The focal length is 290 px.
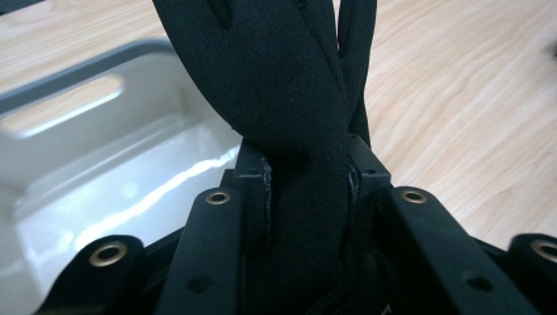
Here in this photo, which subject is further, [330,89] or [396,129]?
[396,129]

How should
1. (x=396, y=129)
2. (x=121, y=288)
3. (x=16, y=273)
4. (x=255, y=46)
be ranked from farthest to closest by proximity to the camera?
1. (x=396, y=129)
2. (x=16, y=273)
3. (x=255, y=46)
4. (x=121, y=288)

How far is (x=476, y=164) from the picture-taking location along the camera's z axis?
0.976ft

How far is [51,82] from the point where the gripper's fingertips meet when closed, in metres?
0.188

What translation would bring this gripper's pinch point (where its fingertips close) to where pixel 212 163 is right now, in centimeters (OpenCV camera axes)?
(-7.4, 0.4, 16.3)

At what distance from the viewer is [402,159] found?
0.293 m

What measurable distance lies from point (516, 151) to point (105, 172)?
0.423 meters

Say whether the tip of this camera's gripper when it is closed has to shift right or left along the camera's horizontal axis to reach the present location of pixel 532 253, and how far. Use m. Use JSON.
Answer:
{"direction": "right", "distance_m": 0.043}

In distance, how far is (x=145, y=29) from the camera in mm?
334

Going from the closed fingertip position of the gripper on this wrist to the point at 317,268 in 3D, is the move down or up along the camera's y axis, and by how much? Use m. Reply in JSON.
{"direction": "down", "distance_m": 0.033}

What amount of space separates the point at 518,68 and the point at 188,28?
1.440 ft

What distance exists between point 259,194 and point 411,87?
0.310 metres

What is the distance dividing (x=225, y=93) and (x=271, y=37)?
0.022 m

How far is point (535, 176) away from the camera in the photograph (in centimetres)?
29.9

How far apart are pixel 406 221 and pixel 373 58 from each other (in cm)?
32.1

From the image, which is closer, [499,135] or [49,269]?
[49,269]

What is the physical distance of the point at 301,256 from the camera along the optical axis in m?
0.088

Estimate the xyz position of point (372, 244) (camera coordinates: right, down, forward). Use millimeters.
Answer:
(29, 27, 88)

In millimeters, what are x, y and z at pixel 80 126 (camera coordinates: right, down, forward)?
(-165, -26, 236)

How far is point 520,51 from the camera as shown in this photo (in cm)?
37.3

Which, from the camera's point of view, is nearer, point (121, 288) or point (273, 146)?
point (121, 288)

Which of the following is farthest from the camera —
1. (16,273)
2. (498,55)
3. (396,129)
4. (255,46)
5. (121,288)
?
(498,55)

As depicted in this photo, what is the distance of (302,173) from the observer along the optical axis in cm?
8.9

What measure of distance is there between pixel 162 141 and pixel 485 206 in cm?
32.6

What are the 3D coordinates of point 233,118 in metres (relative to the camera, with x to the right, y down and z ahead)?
(-0.015, -0.013, 0.092)

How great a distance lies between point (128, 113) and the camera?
255 mm

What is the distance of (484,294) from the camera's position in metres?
0.048
